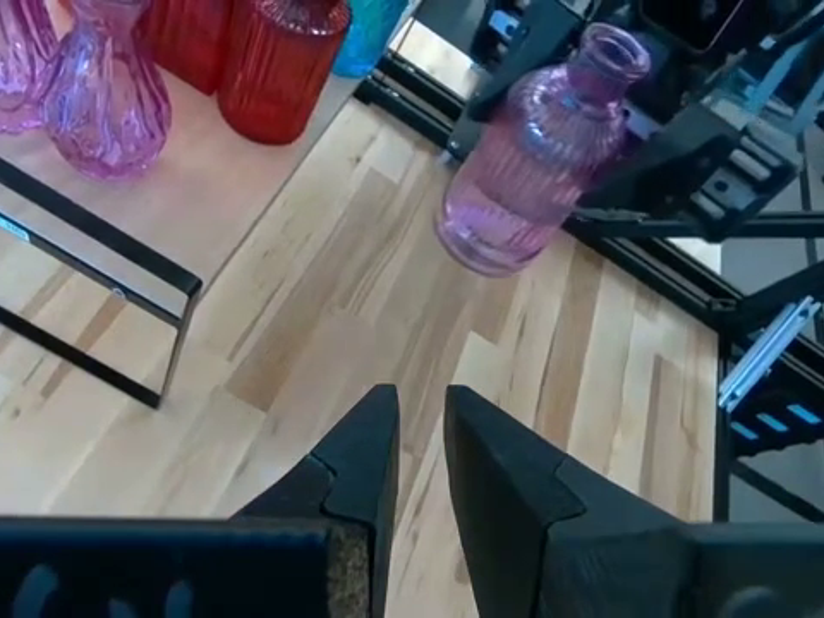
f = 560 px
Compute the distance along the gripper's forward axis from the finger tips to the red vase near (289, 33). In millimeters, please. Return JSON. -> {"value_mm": 226}
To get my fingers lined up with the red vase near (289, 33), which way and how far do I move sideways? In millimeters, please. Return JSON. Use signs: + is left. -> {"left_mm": 58}
